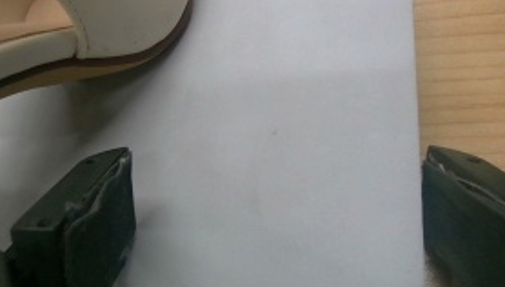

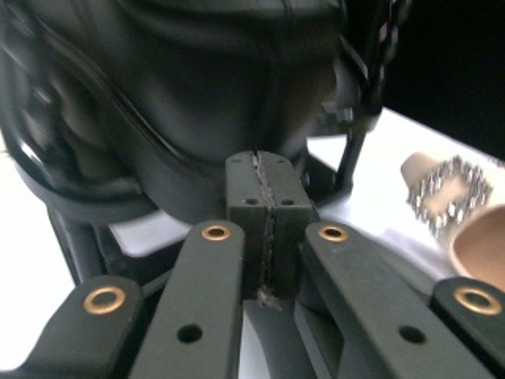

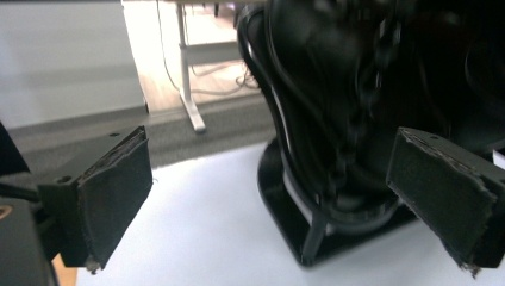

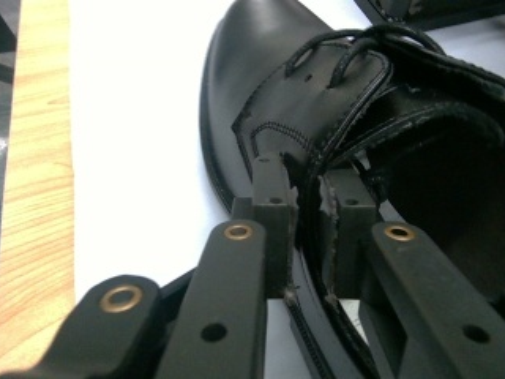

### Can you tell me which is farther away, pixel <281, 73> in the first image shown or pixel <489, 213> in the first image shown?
pixel <281, 73> in the first image shown

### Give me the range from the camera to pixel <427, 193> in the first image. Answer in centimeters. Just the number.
8.2

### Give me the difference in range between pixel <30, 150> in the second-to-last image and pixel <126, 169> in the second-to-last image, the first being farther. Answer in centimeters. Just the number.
123.9

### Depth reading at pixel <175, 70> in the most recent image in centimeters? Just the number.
25.4

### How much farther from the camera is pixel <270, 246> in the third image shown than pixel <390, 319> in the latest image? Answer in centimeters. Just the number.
25.4

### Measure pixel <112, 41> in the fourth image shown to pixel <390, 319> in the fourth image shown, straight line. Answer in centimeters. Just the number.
28.4

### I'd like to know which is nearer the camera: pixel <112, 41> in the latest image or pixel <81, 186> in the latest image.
pixel <81, 186> in the latest image

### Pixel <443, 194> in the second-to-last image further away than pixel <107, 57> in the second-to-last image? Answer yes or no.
no

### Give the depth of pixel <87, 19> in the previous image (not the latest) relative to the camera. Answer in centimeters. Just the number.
121.9

